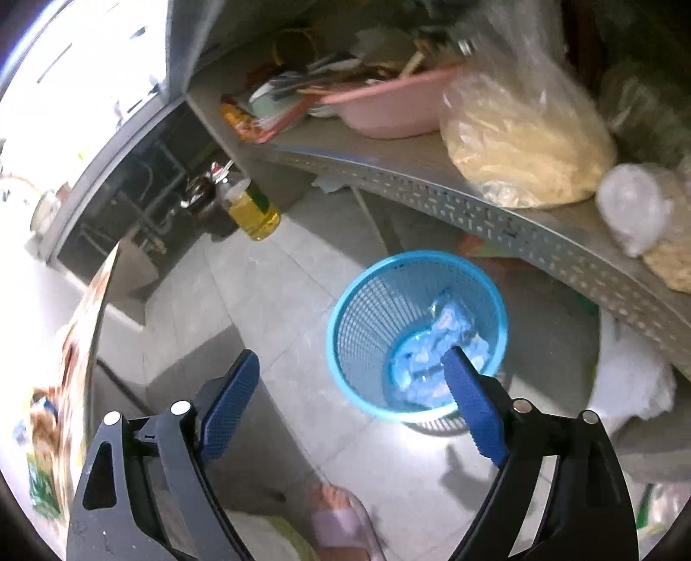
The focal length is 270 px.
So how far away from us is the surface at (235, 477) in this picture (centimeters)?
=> 51.5 cm
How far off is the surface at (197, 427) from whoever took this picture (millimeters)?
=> 64 mm
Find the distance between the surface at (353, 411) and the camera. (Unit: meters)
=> 0.523 m
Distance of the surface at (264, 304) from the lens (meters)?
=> 0.804 m
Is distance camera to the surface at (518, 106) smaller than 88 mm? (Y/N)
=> N
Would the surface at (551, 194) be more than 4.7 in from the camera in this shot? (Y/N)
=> Y
